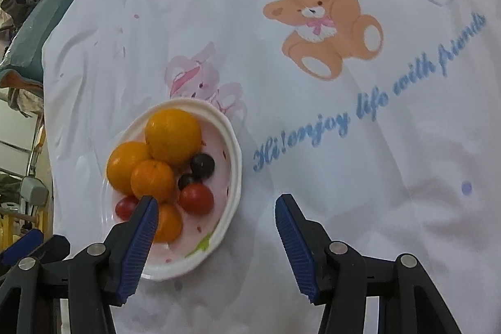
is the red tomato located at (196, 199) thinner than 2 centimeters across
nope
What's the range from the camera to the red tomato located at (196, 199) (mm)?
The red tomato located at (196, 199) sits about 217 millimeters away.
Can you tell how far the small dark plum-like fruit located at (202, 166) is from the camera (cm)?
Estimated at 24.2 centimeters.
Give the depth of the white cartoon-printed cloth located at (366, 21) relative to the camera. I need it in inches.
About 7.6 inches from the camera.
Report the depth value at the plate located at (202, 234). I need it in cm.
Close to 22.3 centimeters.
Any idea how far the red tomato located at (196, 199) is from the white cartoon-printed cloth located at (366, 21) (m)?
They're about 0.231 meters apart.
